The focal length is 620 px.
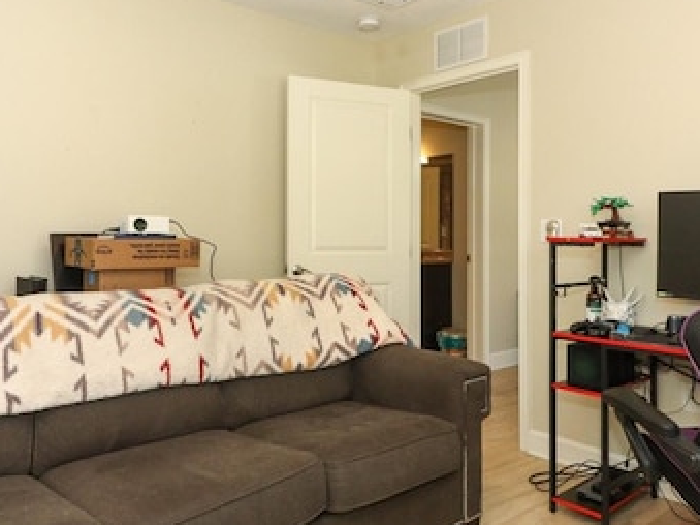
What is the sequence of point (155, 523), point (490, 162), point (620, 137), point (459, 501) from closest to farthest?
point (155, 523) → point (459, 501) → point (620, 137) → point (490, 162)

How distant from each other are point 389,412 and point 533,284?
141 centimetres

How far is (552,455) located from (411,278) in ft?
5.48

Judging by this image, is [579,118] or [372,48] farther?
[372,48]

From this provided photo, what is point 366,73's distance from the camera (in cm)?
438

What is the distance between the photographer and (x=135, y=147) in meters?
3.32

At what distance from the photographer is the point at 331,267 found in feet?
12.7

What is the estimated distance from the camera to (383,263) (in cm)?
404

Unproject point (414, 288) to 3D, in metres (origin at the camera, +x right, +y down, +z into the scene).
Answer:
(0.44, 0.17, 4.23)

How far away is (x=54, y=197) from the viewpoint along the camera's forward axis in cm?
307

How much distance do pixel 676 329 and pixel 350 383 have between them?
142 cm

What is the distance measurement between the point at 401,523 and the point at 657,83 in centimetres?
229

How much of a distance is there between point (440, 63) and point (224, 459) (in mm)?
2868

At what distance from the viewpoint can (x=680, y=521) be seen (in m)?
2.69

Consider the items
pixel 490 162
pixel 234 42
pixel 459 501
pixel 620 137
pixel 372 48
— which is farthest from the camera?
pixel 490 162

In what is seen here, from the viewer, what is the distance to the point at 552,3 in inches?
129

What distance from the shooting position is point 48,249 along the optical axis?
307cm

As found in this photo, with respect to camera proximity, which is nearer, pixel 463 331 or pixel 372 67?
pixel 372 67

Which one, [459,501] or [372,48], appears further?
[372,48]

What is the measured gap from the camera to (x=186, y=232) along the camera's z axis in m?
3.52

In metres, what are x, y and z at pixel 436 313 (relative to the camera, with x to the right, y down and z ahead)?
(0.83, 0.47, 5.96)

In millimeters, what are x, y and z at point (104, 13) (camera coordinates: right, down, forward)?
(-1286, -1309, 3172)

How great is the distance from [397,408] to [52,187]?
1998 mm
